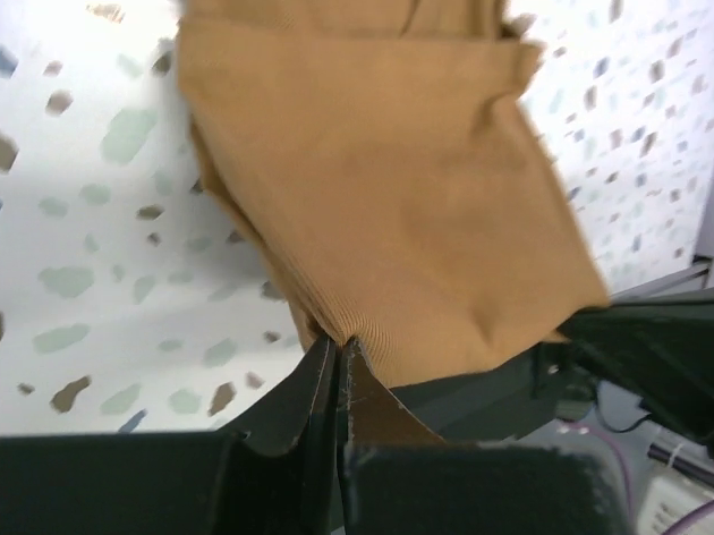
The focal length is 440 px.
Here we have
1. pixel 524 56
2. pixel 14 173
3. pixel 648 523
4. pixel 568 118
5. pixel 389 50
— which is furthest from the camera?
pixel 648 523

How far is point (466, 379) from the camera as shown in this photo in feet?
1.195

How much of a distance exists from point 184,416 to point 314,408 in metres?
0.182

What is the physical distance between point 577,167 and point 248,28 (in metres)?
0.301

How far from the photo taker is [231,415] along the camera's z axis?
254 millimetres

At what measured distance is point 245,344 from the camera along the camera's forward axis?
24.7cm

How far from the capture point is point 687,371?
0.657ft

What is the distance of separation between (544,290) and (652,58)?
1.053ft

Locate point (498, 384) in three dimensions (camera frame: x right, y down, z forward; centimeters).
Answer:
(12.6, 10.5, 39.1)

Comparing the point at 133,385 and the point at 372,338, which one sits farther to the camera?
the point at 133,385

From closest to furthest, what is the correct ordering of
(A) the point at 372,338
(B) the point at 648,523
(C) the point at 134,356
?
(A) the point at 372,338 → (C) the point at 134,356 → (B) the point at 648,523

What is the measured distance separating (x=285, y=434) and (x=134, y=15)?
0.186 meters

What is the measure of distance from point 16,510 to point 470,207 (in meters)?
0.258

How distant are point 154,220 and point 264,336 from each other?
0.087 m

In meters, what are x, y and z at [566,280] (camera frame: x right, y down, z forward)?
(0.110, 0.007, 0.230)

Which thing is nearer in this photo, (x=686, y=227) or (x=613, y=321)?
(x=613, y=321)

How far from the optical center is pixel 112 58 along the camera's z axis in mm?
180

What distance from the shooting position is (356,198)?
0.787ft

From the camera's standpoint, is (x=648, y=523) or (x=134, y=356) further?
(x=648, y=523)

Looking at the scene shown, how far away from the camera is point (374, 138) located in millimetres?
253

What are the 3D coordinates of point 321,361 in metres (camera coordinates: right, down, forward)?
(-0.009, 0.025, 0.116)

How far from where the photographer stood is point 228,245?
22.7 cm

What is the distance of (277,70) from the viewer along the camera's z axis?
21.4cm
